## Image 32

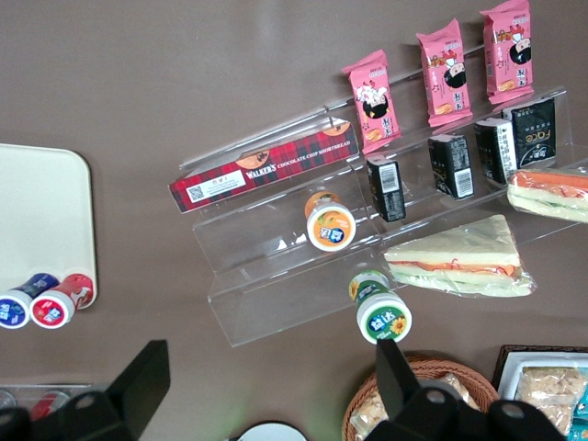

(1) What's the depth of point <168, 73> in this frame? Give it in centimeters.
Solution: 50.4 centimetres
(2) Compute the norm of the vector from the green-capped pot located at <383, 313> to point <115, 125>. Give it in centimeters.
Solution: 45.8 centimetres
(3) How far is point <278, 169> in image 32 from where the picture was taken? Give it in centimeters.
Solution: 43.8 centimetres
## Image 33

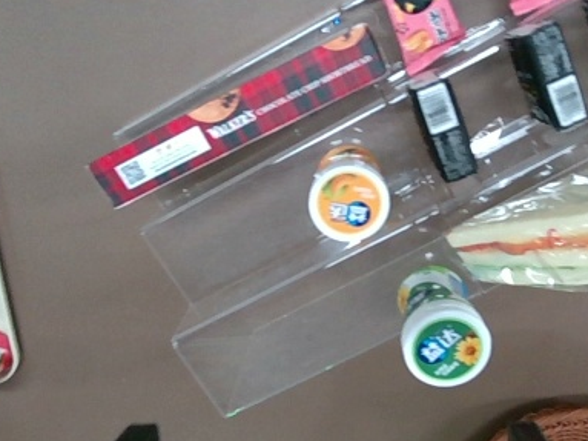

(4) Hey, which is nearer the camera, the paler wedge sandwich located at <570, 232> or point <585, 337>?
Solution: the paler wedge sandwich located at <570, 232>
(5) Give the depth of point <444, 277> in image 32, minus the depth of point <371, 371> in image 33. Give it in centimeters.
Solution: -24.8 centimetres
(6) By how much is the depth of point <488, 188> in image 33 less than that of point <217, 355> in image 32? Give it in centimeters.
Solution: 21.4 centimetres
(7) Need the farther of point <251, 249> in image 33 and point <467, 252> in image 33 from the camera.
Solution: point <251, 249> in image 33
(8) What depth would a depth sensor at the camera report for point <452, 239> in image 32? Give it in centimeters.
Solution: 39.0 centimetres
